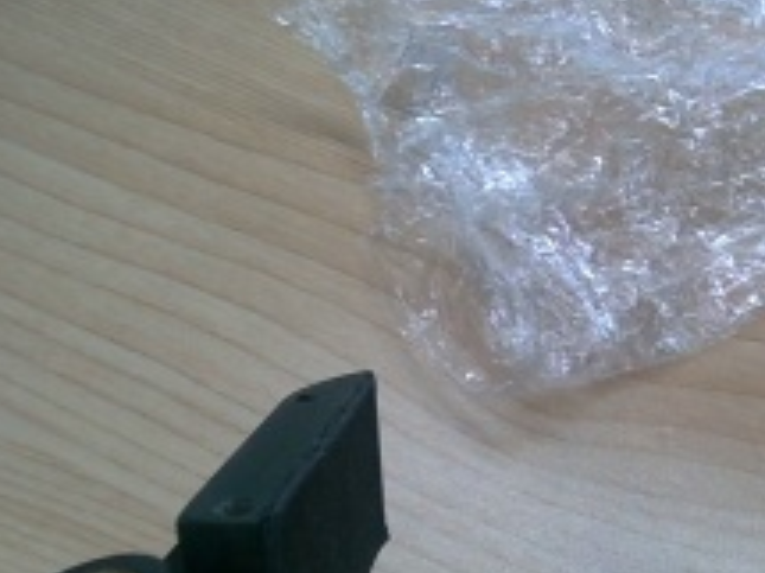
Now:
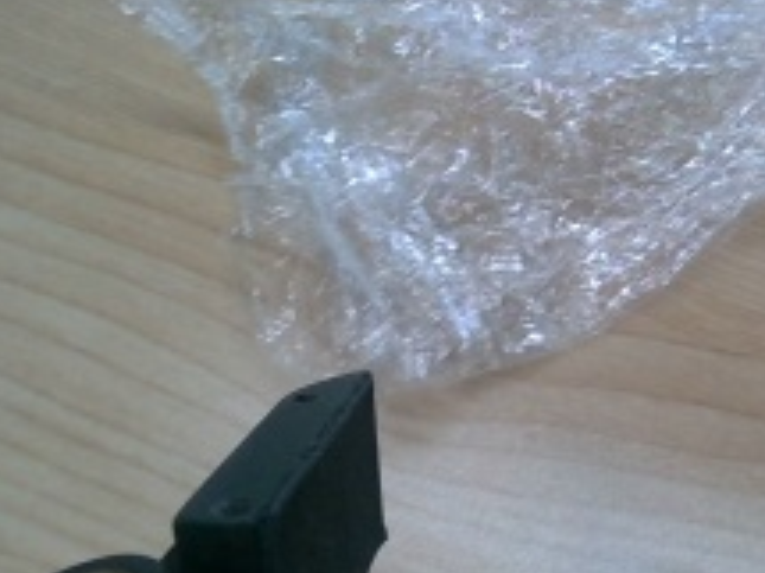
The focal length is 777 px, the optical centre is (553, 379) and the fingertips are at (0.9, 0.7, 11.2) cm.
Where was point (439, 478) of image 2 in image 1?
[571, 475]
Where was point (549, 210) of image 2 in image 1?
[677, 217]
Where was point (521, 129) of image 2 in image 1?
[653, 137]
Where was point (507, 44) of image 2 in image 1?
[630, 54]
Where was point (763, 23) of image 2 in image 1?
out of view
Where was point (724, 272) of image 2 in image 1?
out of view
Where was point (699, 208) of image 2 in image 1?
out of view
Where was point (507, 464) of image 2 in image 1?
[639, 463]
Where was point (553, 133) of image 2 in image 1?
[684, 141]
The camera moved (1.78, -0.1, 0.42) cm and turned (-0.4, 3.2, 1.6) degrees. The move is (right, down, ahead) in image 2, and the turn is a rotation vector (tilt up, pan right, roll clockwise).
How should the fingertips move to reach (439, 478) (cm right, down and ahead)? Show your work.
Same point in image 1: (571, 475)
Lens distortion: small
Corrected for the turn = (571, 475) rotated by (0.4, -3.2, -1.6) degrees = (530, 470)
Disparity in x = 530 - 439 = 91 px
Pixels from centre = 530 - 553 = -23 px
Depth = (focal length × move right - pixels from centre × move ahead) / disparity = (777 × 1.78 - (-23) × 0.42) / 91 = (1383.06 - (-9.66)) / 91 = 1392.72 / 91 = 15.3 cm
Right of the camera = (x - centre x) × depth / focal length = (439 - 553) × 15.3 / 777 = -2.2 cm
Down from the camera = (y - centre y) × depth / focal length = (478 - 379) × 15.3 / 777 = 1.9 cm
Offset = (right, down, depth) - fingertips = (-2.2, 1.9, 15.3) - (0.9, 0.7, 11.2) = (-3.1, 1.2, 4.1) cm
Between the fingers? no
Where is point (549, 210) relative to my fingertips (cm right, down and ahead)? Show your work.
Same point in image 1: (677, 217)
Lens distortion: small
Corrected for the turn = (677, 217) rotated by (0.4, -3.2, -1.6) degrees = (628, 210)
Disparity in x = 628 - 549 = 79 px
Pixels from centre = 628 - 553 = 75 px
Depth = (focal length × move right - pixels from centre × move ahead) / disparity = (777 × 1.78 - 75 × 0.42) / 79 = (1383.06 - 31.5) / 79 = 1351.56 / 79 = 17.1 cm
Right of the camera = (x - centre x) × depth / focal length = (549 - 553) × 17.1 / 777 = -0.1 cm
Down from the camera = (y - centre y) × depth / focal length = (210 - 379) × 17.1 / 777 = -3.7 cm
Offset = (right, down, depth) - fingertips = (-0.1, -3.7, 17.1) - (0.9, 0.7, 11.2) = (-1.0, -4.4, 5.9) cm
Between the fingers? no
